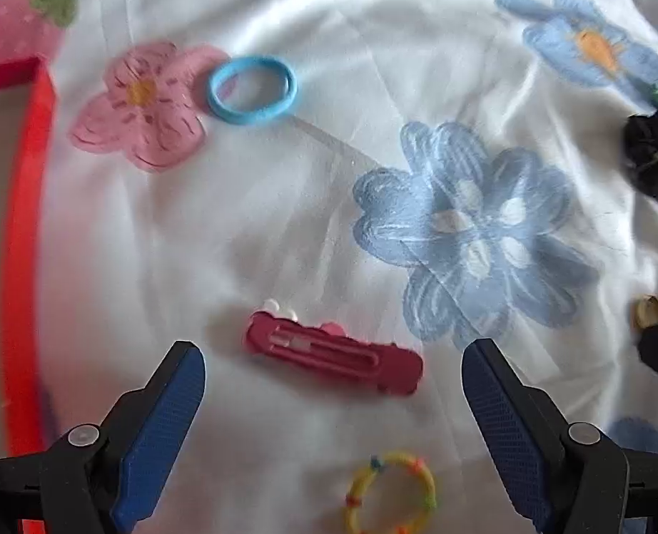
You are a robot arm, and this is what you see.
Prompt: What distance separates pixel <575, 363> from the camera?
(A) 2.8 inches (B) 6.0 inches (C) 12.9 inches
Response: (B)

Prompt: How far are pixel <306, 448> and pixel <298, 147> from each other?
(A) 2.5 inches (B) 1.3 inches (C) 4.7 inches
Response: (C)

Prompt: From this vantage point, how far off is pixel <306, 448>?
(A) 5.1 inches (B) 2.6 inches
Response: (A)

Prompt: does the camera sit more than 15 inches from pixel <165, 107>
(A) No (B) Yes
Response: (A)

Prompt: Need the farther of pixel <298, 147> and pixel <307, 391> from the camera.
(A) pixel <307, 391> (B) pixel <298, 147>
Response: (B)

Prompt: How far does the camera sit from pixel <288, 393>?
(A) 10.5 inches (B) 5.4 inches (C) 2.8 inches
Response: (B)

